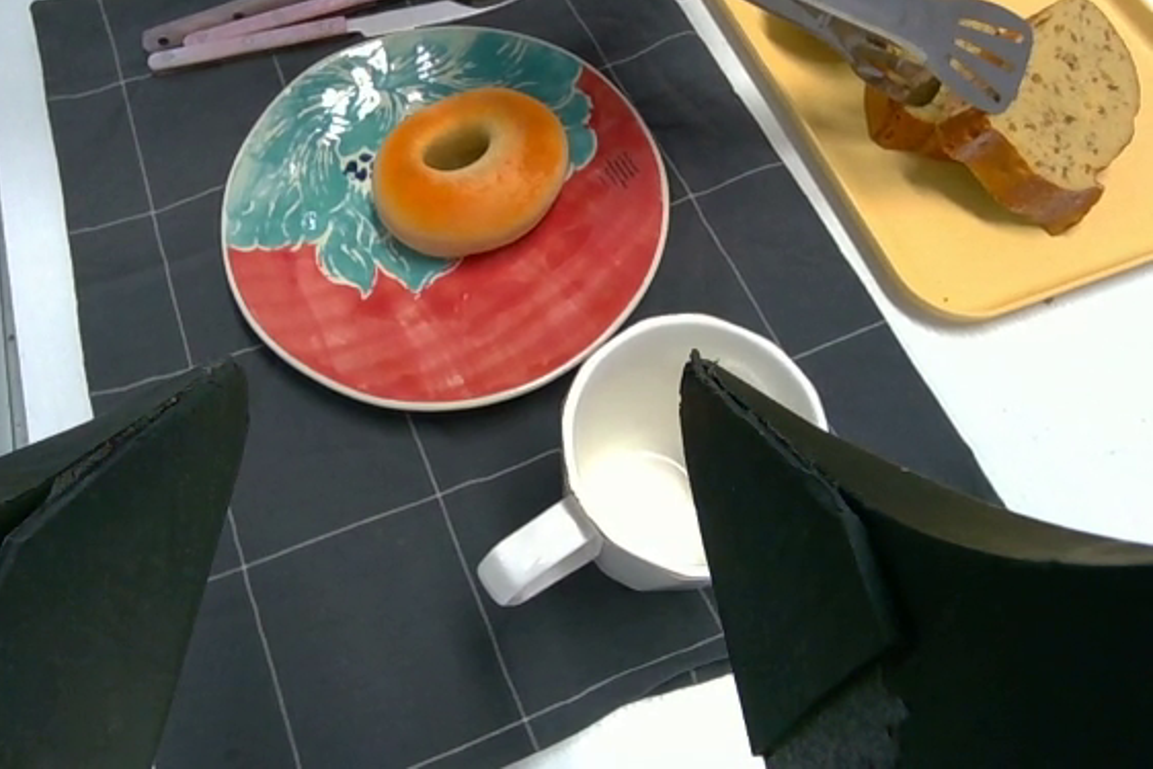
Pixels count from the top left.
Which direction on screen, down or up, brings the bagel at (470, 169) to the mug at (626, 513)?
down
Going by the photo, to move the yellow tray at (959, 255) to where the bagel is, would you go right or left?
left
Consider the yellow tray at (959, 255). Is the mug to its right or its left in the image?
left
Is a finger opening of 40 mm too small for the bagel? Yes or no?
yes
From the camera's point of view, does the mug need to move closer or farther to get to the yellow tray at (959, 255)?
farther
